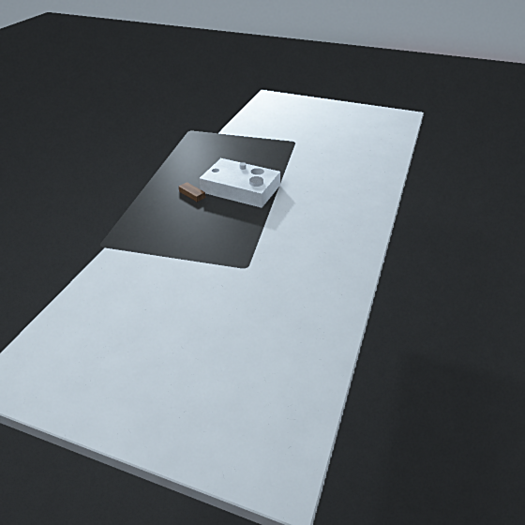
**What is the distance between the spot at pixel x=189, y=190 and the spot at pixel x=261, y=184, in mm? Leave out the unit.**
167

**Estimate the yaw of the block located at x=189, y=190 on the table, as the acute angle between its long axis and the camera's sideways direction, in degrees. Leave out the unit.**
43

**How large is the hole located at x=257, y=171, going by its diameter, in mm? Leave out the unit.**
32

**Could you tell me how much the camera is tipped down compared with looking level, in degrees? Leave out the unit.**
40

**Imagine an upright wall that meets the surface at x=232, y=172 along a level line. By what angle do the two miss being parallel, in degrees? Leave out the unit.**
90

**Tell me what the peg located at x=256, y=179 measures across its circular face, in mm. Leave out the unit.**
32

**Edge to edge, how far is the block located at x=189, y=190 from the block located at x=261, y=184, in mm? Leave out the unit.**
8

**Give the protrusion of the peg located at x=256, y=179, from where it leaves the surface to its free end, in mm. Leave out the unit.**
8

